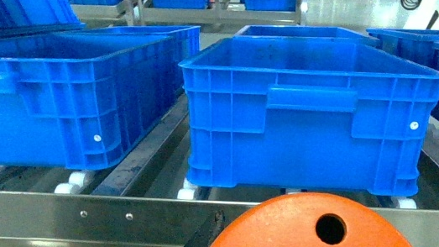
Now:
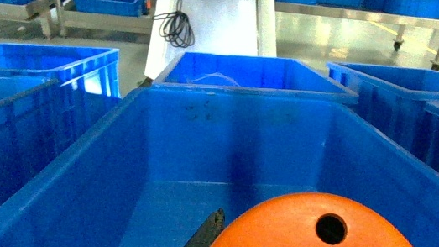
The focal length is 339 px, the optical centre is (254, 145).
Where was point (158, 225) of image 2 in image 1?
hidden
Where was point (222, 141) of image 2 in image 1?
hidden
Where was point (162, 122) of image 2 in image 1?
[240, 61]
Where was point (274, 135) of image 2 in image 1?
[316, 69]
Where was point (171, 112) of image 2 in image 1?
[246, 53]
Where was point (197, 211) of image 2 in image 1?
hidden
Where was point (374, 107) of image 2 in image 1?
[399, 54]
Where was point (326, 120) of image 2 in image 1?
[353, 56]
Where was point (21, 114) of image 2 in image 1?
[159, 53]
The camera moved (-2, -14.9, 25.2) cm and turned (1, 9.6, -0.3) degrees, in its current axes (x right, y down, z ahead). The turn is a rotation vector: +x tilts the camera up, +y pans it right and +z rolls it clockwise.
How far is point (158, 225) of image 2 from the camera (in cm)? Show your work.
In image 1: hidden, so can't triangulate
Estimated depth ≈ 45.6 cm
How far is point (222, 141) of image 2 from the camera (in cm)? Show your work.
In image 1: hidden, so can't triangulate
Estimated depth ≈ 55.0 cm
